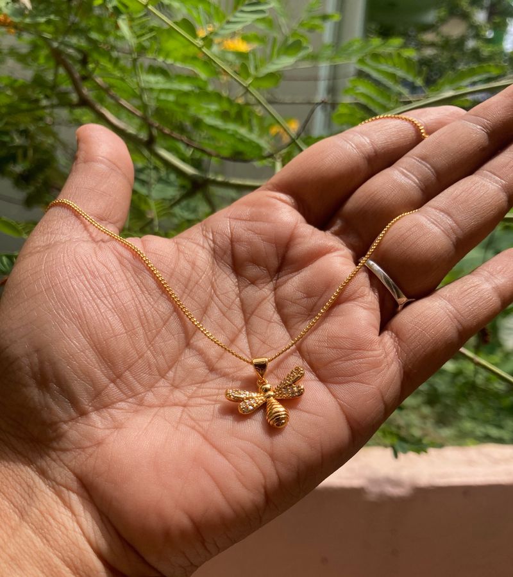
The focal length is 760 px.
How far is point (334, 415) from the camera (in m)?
0.199
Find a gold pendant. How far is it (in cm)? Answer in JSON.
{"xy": [269, 394], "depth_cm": 20.4}
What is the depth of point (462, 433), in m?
0.300
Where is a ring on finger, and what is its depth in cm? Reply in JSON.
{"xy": [389, 284], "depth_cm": 21.3}
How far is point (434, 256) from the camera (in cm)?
21.0
